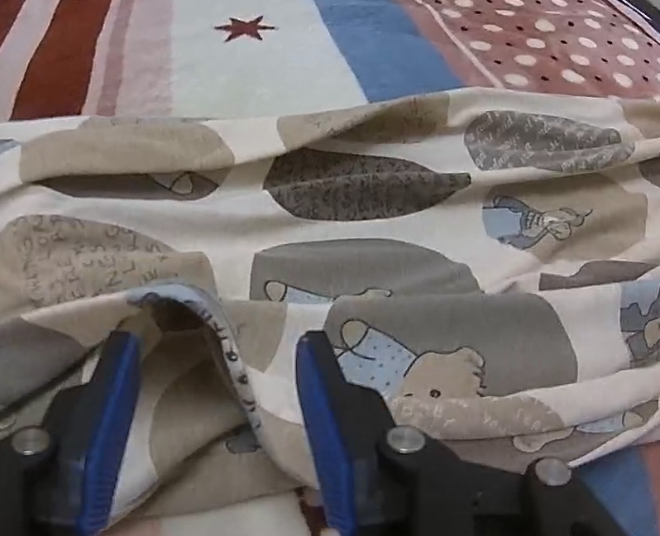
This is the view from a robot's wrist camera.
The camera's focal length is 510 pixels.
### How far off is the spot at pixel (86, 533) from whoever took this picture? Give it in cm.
around 6.3 centimetres

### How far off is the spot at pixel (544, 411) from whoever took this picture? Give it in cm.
around 18.8 centimetres

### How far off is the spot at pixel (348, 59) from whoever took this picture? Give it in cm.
around 37.8 centimetres

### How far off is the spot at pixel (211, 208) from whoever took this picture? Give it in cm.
around 24.7 centimetres

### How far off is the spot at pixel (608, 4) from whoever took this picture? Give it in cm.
around 46.7 centimetres

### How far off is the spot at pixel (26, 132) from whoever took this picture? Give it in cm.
around 21.7 centimetres

